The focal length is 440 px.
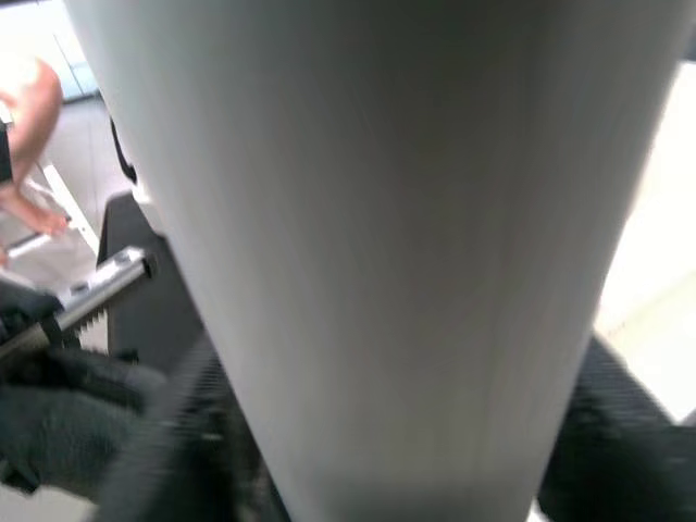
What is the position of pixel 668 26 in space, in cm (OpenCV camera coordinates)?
(2.8, -2.0, 3.9)

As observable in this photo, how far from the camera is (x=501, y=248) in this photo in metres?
0.04

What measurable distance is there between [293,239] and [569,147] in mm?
28

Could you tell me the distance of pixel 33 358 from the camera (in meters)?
0.14

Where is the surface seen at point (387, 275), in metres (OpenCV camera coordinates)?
(0.004, 0.002, 0.045)

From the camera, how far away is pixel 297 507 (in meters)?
0.07

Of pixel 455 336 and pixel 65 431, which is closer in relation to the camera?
pixel 455 336

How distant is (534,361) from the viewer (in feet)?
0.18

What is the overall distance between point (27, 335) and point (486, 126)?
153mm

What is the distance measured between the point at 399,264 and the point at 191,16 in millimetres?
29

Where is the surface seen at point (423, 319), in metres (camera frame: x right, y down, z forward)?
(0.008, 0.007, 0.048)

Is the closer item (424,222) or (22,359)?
(424,222)

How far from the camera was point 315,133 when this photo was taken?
0.128 feet

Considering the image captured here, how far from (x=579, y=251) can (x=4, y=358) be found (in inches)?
6.02

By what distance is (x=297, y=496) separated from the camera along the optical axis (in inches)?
2.50

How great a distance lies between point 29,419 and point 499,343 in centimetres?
11.9

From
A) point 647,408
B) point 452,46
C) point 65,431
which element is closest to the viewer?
point 452,46

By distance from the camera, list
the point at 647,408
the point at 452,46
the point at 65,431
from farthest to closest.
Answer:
the point at 65,431, the point at 647,408, the point at 452,46

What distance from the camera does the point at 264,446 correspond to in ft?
0.20

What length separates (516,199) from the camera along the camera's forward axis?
42 mm

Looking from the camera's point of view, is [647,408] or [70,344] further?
[70,344]

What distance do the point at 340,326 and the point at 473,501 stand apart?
0.03 metres

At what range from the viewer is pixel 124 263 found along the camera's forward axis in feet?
0.58
